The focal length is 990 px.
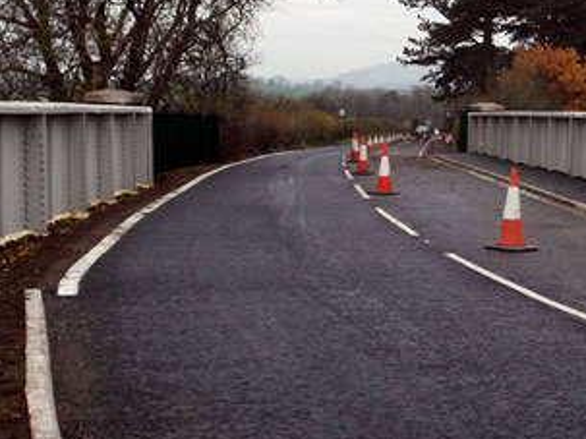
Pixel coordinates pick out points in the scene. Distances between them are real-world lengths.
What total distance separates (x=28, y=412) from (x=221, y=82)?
96.8ft

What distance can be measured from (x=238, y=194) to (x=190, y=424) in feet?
48.0

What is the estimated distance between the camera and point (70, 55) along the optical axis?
2858 centimetres

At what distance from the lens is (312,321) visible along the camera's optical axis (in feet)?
24.9

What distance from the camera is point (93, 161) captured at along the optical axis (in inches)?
658

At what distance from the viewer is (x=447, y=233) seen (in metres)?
13.2

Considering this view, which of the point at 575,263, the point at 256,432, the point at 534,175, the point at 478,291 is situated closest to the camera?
the point at 256,432

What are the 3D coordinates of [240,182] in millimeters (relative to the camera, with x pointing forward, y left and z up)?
(23059, 1182, 847)

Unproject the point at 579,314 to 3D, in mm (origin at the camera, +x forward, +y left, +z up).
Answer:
(7825, -2295, -765)

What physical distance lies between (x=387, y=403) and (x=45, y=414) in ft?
5.79

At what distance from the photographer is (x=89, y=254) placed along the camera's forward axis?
11065mm

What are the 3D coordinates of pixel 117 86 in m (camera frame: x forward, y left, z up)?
(30.58, 5.26, 4.03)

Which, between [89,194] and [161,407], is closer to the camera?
[161,407]

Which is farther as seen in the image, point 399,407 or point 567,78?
point 567,78

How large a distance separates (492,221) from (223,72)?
1951 cm

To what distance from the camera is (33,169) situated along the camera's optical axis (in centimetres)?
1226

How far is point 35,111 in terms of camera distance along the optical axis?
1185cm

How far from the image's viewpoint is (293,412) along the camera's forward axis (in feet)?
17.3

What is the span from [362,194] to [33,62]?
1289cm

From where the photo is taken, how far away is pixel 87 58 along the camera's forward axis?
2845cm

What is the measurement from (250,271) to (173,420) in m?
4.91

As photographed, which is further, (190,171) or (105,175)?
(190,171)

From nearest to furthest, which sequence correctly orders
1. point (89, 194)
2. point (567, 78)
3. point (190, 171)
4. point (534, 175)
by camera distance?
point (89, 194) < point (534, 175) < point (190, 171) < point (567, 78)
